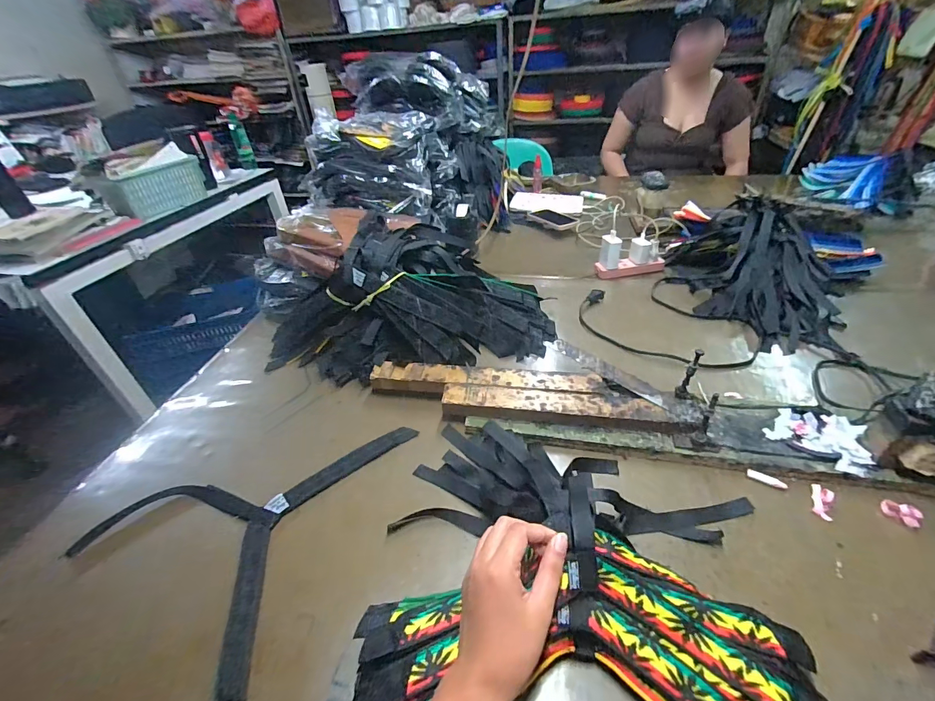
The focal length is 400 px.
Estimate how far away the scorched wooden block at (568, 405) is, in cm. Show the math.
Edge pixels: (441, 408), (694, 425)
Physical span ≈ 33.0 cm
Apparent span = √((694 - 441)² + (425 - 408)²) = 254 px
Depth = focal length · physical span / apparent span = 400 · 33.0 / 254 = 52.0 cm
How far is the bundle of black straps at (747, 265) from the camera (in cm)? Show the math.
Edge pixels: (669, 281), (836, 282)
Physical span ≈ 30.8 cm
Apparent span = √((836 - 669)² + (282 - 281)²) = 167 px
Depth = focal length · physical span / apparent span = 400 · 30.8 / 167 = 73.8 cm
